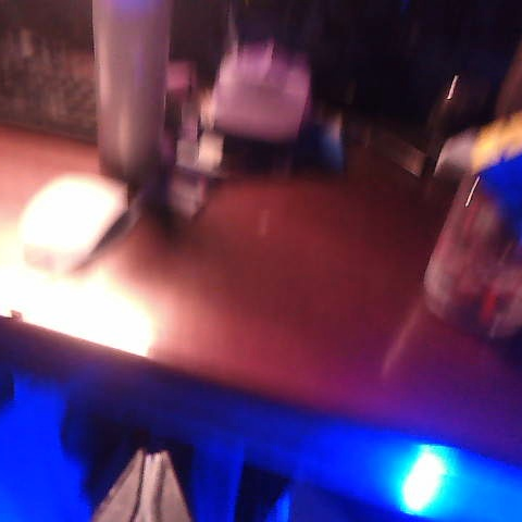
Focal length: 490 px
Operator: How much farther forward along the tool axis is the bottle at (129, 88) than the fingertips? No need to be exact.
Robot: About 40cm along the axis.
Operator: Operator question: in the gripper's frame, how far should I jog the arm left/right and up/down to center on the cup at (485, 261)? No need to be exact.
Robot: The gripper should go 19cm to the right and 7cm down.
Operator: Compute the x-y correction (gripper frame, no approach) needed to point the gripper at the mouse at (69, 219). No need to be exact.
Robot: Move 10cm to the left and 8cm down.
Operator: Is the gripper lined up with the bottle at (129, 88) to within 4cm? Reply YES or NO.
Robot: NO
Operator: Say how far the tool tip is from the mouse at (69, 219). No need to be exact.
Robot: The gap is 32cm.
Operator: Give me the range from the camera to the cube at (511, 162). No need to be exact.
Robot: About 30cm from the camera.
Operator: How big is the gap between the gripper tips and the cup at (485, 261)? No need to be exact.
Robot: Looks like 29cm.
